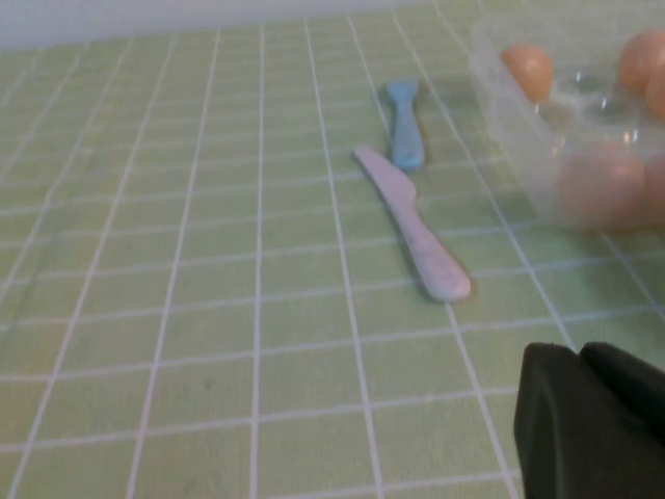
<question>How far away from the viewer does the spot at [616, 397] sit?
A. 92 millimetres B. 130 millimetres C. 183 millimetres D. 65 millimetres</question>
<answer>A.</answer>
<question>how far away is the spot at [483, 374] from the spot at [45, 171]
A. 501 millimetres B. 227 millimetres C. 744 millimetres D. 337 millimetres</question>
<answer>D.</answer>
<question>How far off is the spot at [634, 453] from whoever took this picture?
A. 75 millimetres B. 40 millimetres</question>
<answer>A.</answer>
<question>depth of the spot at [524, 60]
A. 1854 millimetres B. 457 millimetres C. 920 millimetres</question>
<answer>B.</answer>
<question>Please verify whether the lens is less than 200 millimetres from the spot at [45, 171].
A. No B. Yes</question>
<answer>A.</answer>
